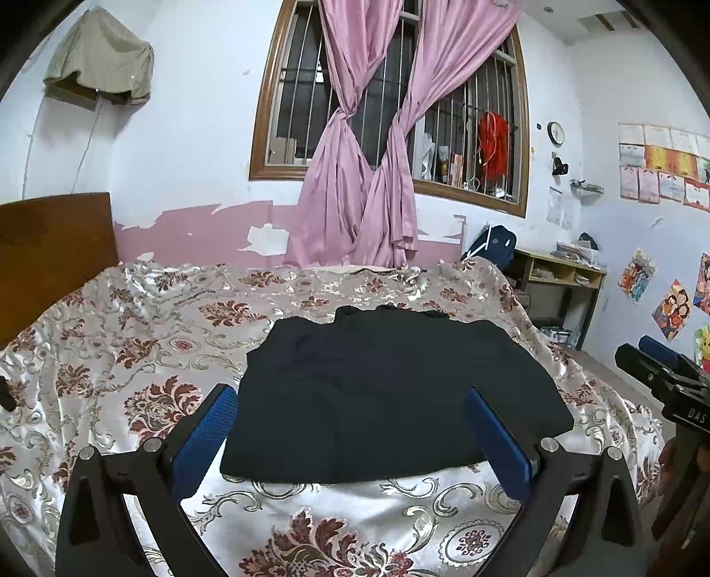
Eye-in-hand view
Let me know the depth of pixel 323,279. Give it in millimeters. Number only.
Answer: 1115
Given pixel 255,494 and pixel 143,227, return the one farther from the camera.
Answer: pixel 143,227
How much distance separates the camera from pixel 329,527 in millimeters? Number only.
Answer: 241
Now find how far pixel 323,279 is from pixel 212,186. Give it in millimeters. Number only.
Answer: 801
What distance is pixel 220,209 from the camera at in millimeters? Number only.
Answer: 1240
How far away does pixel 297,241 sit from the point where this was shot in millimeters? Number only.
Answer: 1353
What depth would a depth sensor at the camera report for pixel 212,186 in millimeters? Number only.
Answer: 1189
